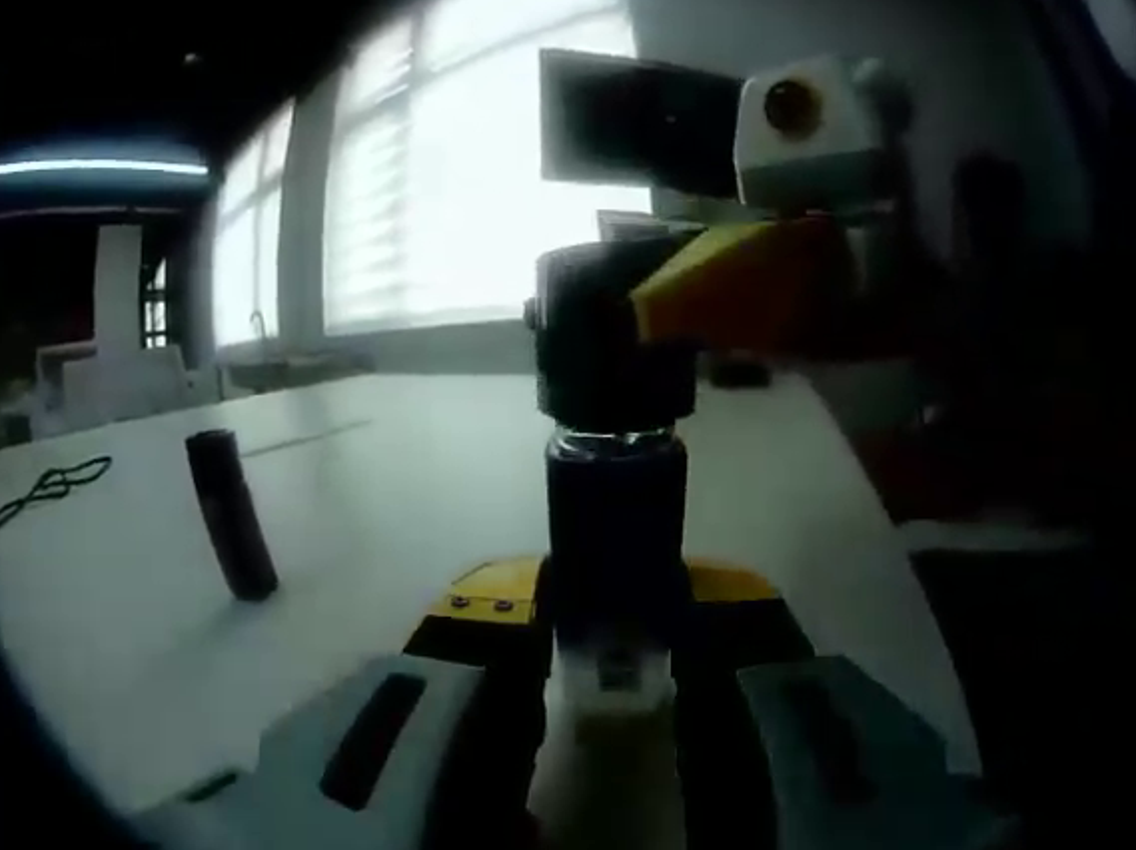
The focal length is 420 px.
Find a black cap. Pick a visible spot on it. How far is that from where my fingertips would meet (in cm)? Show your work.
Where the fingertips would meet: at (581, 536), depth ≈ 12.4 cm
Black cap: at (607, 382), depth ≈ 8.2 cm
Forward = object depth - fingertip depth = 8.2 - 12.4 = -4.2 cm
Right of the fingertips ≈ 0.6 cm
Down from the fingertips ≈ -4.9 cm
Total distance = √(forward² + right² + down²) = √((-4.2)² + 0.6² + (-4.9)²) = 6.5 cm
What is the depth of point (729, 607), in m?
0.080
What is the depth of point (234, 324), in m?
2.492
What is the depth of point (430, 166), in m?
1.572
